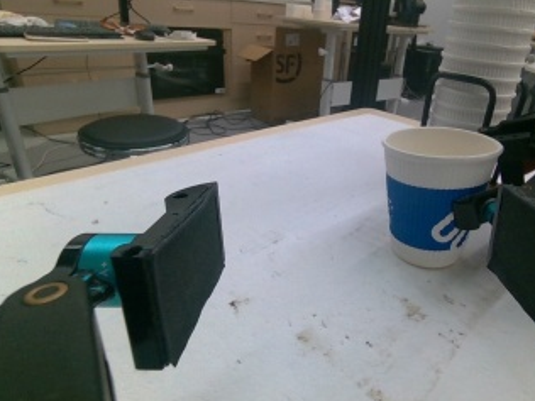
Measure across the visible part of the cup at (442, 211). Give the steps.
True size ≈ 11.0 cm
Edges: (442, 127), (442, 266)
Size in the image = 266 − 127 = 139 px
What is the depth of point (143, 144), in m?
1.06
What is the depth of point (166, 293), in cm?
7.1
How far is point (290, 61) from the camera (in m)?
2.55
